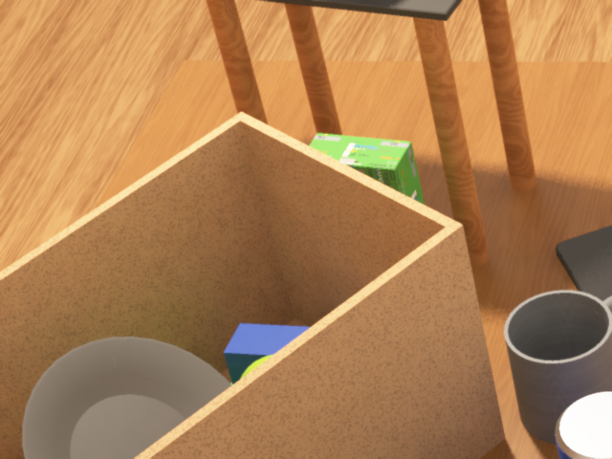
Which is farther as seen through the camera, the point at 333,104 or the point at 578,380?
the point at 333,104

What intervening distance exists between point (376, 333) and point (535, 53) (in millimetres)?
1714

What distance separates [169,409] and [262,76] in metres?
0.621

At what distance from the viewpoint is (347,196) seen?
1498 mm

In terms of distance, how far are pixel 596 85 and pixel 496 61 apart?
22.7cm

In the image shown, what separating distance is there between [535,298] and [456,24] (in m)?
1.667

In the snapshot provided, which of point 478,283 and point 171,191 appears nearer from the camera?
point 171,191

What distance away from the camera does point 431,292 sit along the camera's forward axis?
140.8 cm

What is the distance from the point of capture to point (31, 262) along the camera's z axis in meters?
1.480

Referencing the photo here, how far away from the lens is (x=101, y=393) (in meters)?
1.465

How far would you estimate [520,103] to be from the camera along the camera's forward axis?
1725 mm

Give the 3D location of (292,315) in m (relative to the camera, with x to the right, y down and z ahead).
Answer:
(-0.012, 0.075, 1.696)

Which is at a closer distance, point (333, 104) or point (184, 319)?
point (184, 319)

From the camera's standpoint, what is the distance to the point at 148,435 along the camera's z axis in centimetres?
146.3

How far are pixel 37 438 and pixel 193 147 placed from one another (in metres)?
0.282

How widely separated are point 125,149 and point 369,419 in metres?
1.697

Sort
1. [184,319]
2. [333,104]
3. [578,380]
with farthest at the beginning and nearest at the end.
[333,104]
[184,319]
[578,380]

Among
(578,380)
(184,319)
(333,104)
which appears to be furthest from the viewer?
(333,104)

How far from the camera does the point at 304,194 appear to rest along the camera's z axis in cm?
155.3

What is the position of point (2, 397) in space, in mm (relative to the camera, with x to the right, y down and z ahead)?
(-238, 132, 1511)

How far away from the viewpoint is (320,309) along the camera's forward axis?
5.410ft

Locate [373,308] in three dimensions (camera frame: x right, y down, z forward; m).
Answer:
(0.048, 0.056, 1.372)

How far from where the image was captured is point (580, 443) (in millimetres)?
1361
